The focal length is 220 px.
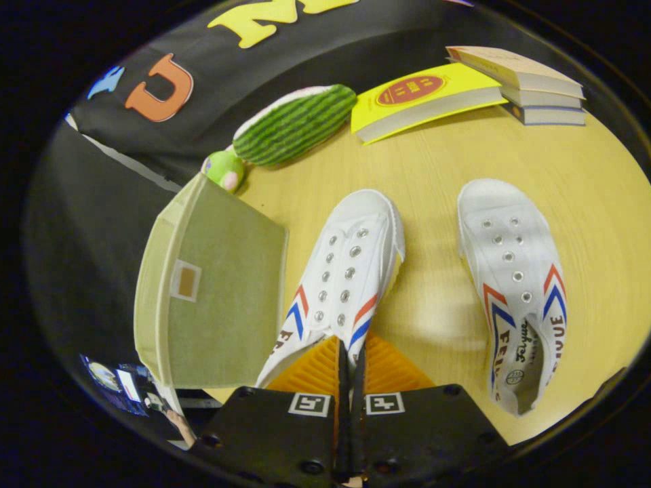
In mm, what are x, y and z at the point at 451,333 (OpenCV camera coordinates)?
(110, 92, 154)

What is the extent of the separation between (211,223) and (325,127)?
0.952 ft

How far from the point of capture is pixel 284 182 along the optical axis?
1.290 feet

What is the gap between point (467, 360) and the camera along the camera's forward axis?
0.133 metres

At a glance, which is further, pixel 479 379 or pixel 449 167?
pixel 449 167

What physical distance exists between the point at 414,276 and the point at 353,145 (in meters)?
0.285

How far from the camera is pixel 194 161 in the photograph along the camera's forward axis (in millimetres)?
692

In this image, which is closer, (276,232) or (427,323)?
(427,323)

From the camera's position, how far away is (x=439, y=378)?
0.446 ft

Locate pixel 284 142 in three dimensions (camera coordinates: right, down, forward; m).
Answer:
(-0.083, -0.219, 0.367)

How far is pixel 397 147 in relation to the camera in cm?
29.2

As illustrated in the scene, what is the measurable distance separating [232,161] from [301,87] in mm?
307

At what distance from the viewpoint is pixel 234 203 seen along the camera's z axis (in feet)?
0.876

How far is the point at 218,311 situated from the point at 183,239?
97 mm

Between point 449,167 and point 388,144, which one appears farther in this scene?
point 388,144

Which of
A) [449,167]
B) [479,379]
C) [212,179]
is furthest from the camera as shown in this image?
[212,179]

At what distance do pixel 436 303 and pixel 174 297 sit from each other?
25.3 centimetres

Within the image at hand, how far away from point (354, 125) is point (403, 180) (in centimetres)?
15.9

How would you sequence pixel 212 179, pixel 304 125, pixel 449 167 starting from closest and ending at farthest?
pixel 449 167
pixel 304 125
pixel 212 179

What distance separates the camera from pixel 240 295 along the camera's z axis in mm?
248

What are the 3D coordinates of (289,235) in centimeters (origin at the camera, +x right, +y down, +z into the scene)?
(-5.4, -1.4, 31.8)

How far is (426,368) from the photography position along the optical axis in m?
0.148

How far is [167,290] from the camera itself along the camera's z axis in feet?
0.547
